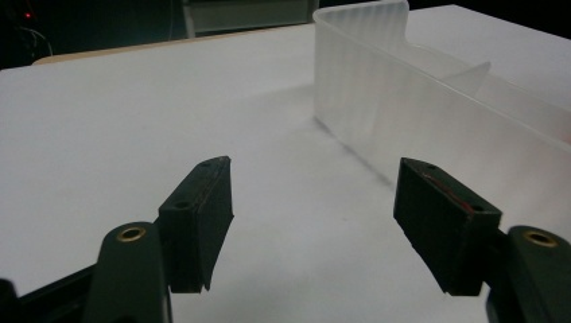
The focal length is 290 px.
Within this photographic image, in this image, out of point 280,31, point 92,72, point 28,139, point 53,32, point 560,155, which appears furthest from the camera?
point 53,32

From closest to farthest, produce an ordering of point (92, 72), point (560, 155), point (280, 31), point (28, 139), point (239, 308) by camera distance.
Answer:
point (560, 155) → point (239, 308) → point (28, 139) → point (92, 72) → point (280, 31)

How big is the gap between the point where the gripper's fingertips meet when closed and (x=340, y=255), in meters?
0.09

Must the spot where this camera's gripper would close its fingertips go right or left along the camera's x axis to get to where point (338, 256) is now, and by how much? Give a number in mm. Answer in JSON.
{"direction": "right", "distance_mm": 23}

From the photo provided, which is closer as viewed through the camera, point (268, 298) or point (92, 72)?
point (268, 298)

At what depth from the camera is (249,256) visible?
0.18 meters

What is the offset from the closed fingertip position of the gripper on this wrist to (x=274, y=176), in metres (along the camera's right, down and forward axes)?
(-0.019, 0.004, 0.114)

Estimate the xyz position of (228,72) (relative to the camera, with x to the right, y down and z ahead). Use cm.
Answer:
(-6.9, -10.7, 34.9)

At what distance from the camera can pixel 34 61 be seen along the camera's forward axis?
137.5 cm

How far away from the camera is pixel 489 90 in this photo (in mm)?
257

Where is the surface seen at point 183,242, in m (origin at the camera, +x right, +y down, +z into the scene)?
(-0.024, 0.019, 0.068)

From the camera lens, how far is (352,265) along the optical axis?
0.580 feet

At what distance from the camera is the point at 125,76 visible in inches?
13.05

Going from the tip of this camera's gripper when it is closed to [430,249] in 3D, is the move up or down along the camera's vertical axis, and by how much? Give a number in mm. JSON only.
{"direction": "down", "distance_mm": 18}

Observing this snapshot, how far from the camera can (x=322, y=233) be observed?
192 millimetres

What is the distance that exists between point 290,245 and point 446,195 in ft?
0.40

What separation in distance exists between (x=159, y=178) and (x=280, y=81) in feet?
0.60

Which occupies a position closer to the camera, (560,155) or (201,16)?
(560,155)

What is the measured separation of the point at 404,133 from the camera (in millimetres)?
191

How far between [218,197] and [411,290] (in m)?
0.14

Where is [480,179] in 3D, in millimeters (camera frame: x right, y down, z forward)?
(105, 10, 158)

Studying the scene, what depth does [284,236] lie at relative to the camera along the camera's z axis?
0.622 feet

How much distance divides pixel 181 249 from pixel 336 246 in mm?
134

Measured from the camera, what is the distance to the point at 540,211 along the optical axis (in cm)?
13.8

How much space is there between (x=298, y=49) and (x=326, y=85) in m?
0.19

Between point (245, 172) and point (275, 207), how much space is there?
0.04 m

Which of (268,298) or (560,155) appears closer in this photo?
(560,155)
